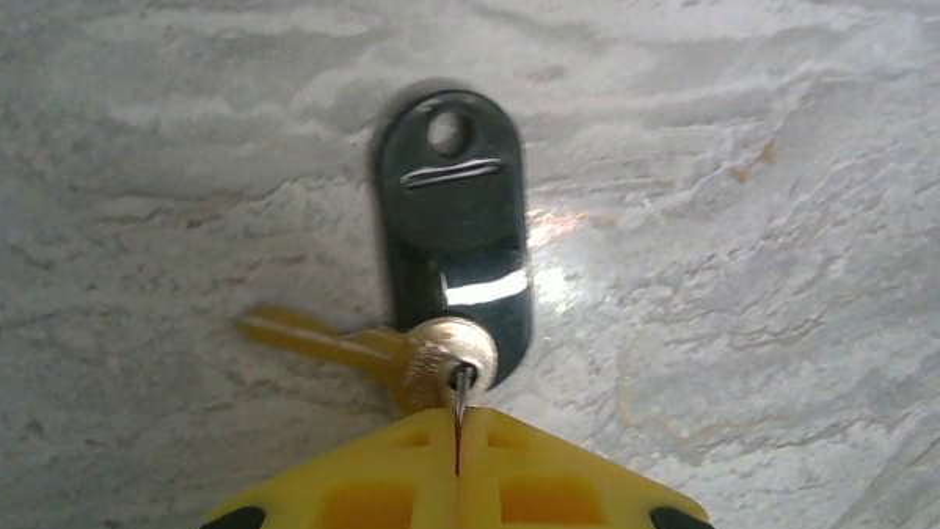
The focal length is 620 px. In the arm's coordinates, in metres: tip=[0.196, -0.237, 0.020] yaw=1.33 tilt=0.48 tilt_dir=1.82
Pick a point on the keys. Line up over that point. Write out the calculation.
Keys: pixel (408, 357)
Going straight down, the gripper lands at: (432, 418)
Gap right in the image ~ -0.005 m
Gap up in the image ~ 0.013 m
Image right, in the arm's axes = (cos(yaw), sin(yaw)) = (cos(1.33), sin(1.33)) = (0.238, 0.971)
Image up, in the arm's axes = (-sin(yaw), cos(yaw)) = (-0.971, 0.238)
Move = gap right * image right + gap up * image up = -0.005 * (0.238, 0.971) + 0.013 * (-0.971, 0.238) = (-0.014, -0.002) m
New position = tip + move = (0.196, -0.237) + (-0.014, -0.002) = (0.182, -0.239) m
Length of the move = sqrt((-0.014)**2 + (-0.002)**2) = 0.014 m
Lined up to begin with (within 0.02 m)? 0.014 < 0.02, so yes
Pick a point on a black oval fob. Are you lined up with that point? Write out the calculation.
Black oval fob: pixel (454, 222)
Going straight down, the gripper lands at: (432, 418)
Gap right in the image ~ 0.003 m
Gap up in the image ~ 0.034 m
Image right, in the arm's axes = (cos(yaw), sin(yaw)) = (cos(1.33), sin(1.33)) = (0.238, 0.971)
Image up, in the arm's axes = (-sin(yaw), cos(yaw)) = (-0.971, 0.238)
Move = gap right * image right + gap up * image up = 0.003 * (0.238, 0.971) + 0.034 * (-0.971, 0.238) = (-0.032, 0.011) m
New position = tip + move = (0.196, -0.237) + (-0.032, 0.011) = (0.164, -0.226) m
Length of the move = sqrt((-0.032)**2 + 0.011**2) = 0.034 m
Lined up (within 0.02 m)? 0.034 >= 0.02, so no
